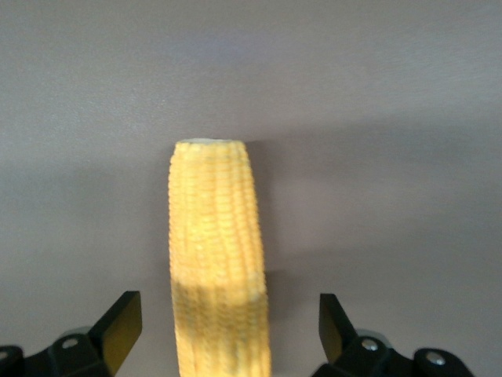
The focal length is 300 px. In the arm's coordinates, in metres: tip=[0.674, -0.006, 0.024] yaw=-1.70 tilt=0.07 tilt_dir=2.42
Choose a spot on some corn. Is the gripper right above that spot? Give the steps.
Corn: pixel (218, 290)
Where the gripper would land: (232, 300)
Offset right in the image ≈ -0.004 m
Offset up in the image ≈ 0.020 m
Image right, in the arm's axes = (cos(yaw), sin(yaw)) = (cos(-1.70), sin(-1.70)) = (-0.129, -0.992)
Image up, in the arm's axes = (-sin(yaw), cos(yaw)) = (0.992, -0.129)
Move = offset right * image right + offset up * image up = -0.004 * (-0.129, -0.992) + 0.020 * (0.992, -0.129) = (0.020, 0.001) m
New position = tip + move = (0.674, -0.006) + (0.020, 0.001) = (0.694, -0.005) m
Length of the move = sqrt(0.020^2 + 0.001^2) = 0.02002 m
Lined up (within 0.02 m)? 0.02002 >= 0.02, so no
